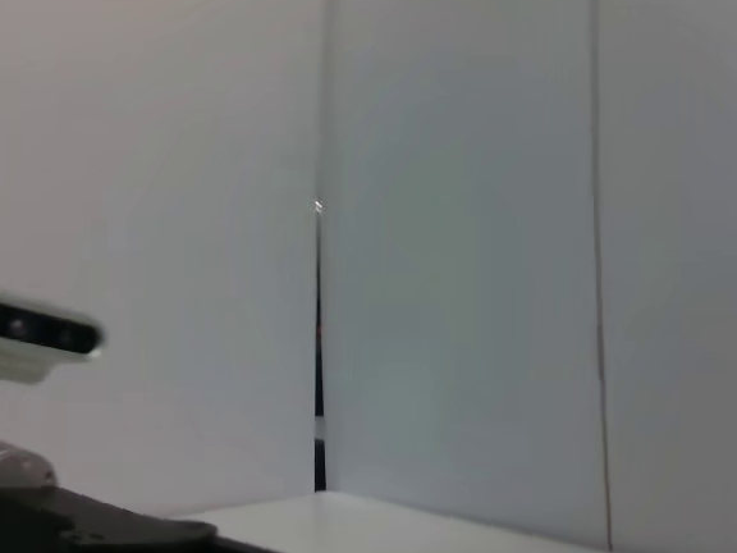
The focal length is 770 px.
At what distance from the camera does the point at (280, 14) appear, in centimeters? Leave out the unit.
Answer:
96.3
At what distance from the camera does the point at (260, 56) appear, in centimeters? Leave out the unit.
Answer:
94.3
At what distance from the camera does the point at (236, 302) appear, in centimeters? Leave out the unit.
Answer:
91.1
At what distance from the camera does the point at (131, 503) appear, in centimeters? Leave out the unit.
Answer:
83.0
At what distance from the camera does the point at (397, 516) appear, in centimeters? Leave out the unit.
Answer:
82.1
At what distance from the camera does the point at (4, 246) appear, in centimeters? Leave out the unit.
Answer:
77.0
